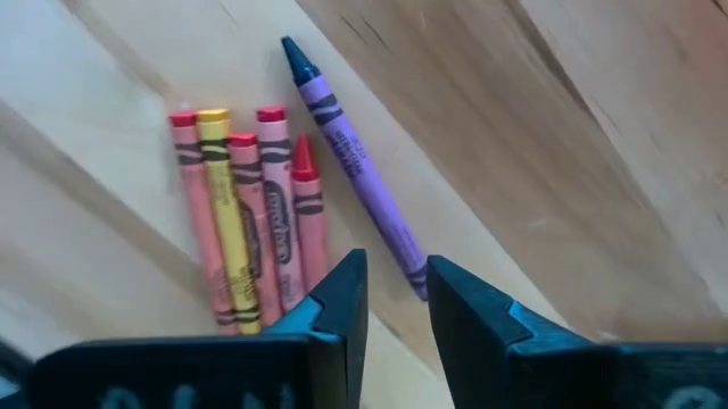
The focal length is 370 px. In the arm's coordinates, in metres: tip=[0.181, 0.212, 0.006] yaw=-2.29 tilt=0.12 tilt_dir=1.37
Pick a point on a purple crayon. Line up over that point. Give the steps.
Purple crayon: at (360, 159)
Where the gripper would land: (407, 248)
Error right in the picture ≈ -0.015 m
Error up in the picture ≈ 0.029 m
Picture right, in the arm's axes = (cos(yaw), sin(yaw)) = (cos(-2.29), sin(-2.29)) = (-0.659, -0.752)
Picture up, in the arm's axes = (-sin(yaw), cos(yaw)) = (0.752, -0.659)
Move = error right × picture right + error up × picture up = -0.015 × (-0.659, -0.752) + 0.029 × (0.752, -0.659) = (0.032, -0.008) m
New position = tip + move = (0.181, 0.212) + (0.032, -0.008) = (0.213, 0.204) m
Length of the move = √(0.032² + (-0.008)²) = 0.033 m
Already lined up (within 0.02 m)? 0.033 ≥ 0.02, so no
